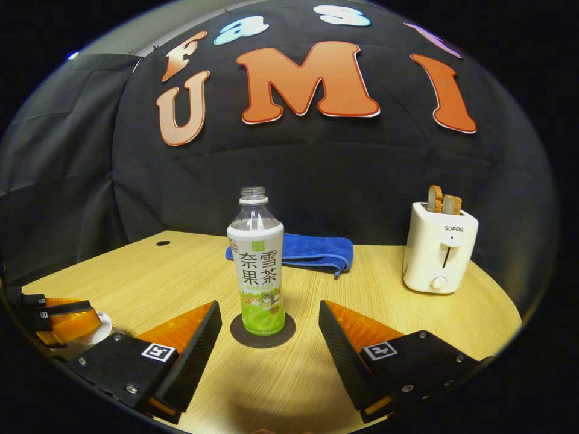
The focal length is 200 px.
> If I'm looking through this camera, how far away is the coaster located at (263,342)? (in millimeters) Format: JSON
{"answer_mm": 191}
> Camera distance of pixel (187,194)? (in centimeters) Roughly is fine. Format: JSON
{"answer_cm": 57}
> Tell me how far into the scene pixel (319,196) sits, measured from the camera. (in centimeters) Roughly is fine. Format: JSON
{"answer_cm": 47}
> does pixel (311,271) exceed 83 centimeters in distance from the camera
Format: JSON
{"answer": false}
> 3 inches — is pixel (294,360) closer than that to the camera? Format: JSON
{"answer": false}
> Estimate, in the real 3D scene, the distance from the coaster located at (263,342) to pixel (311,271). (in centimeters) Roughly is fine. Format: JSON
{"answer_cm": 21}
